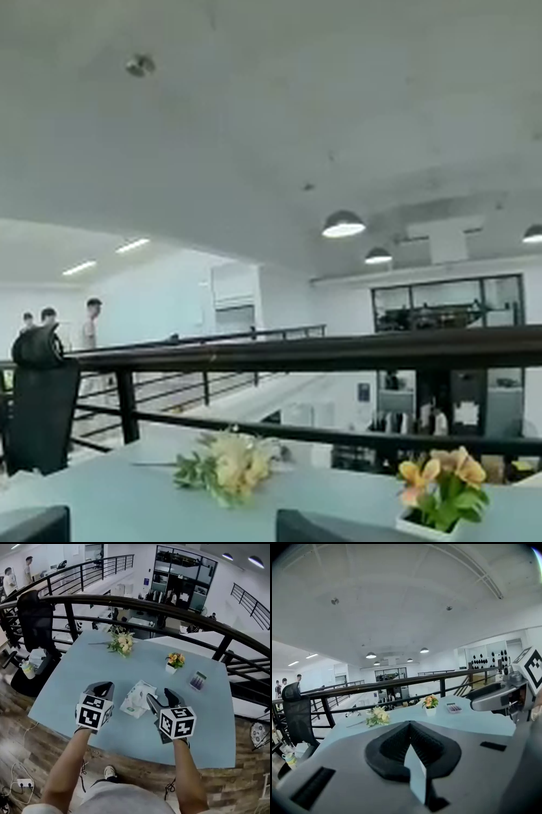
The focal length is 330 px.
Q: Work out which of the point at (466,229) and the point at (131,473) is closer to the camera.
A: point at (131,473)
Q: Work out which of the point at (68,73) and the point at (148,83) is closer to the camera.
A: point at (68,73)
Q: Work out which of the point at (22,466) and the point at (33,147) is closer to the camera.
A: point at (22,466)
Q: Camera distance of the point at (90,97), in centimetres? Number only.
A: 263
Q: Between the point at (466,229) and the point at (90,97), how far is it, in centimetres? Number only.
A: 579
